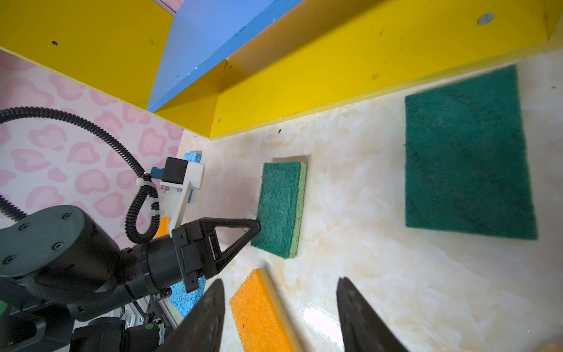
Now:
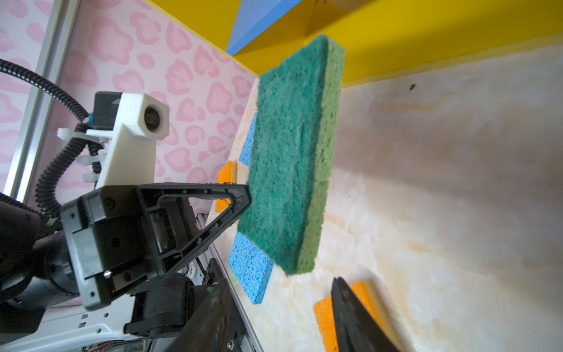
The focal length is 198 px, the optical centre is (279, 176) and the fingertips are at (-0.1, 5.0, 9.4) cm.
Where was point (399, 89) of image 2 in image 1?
[273, 132]
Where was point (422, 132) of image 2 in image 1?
[285, 159]
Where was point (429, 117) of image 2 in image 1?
[287, 149]
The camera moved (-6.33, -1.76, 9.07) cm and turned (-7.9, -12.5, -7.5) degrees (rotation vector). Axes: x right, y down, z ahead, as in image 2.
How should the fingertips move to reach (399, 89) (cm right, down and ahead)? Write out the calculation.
Same point in image 1: (273, 132)
Lens distortion: small
With the camera's turn undone = (273, 132) rotated by (7.9, 12.5, 7.5) degrees = (325, 103)
Disparity in x = 325 - 399 = -74 px
Pixels from centre = 325 - 279 = 46 px
Depth = (focal length × move right - pixels from centre × move ahead) / disparity = (198 × (-6.33) - 46 × 9.07) / (-74) = (-1253.34 - 417.22) / (-74) = -1670.56 / (-74) = 22.6 cm
Right of the camera ≈ 13.7 cm
Down from the camera ≈ -9.4 cm
From the fingertips = (right, down, depth) - fingertips = (13.7, -9.4, 22.6) - (-0.1, 5.0, 9.4) = (13.8, -14.4, 13.2) cm
Between the fingers? no
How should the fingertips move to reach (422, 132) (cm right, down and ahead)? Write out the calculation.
Same point in image 1: (285, 159)
Lens distortion: small
With the camera's turn undone = (285, 159) rotated by (7.9, 12.5, 7.5) degrees = (334, 134)
Disparity in x = 334 - 422 = -88 px
Pixels from centre = 334 - 279 = 55 px
Depth = (focal length × move right - pixels from centre × move ahead) / disparity = (198 × (-6.33) - 55 × 9.07) / (-88) = (-1253.34 - 498.85) / (-88) = -1752.19 / (-88) = 19.9 cm
Right of the camera ≈ 14.4 cm
Down from the camera ≈ -4.2 cm
From the fingertips = (right, down, depth) - fingertips = (14.4, -4.2, 19.9) - (-0.1, 5.0, 9.4) = (14.5, -9.2, 10.5) cm
Between the fingers? no
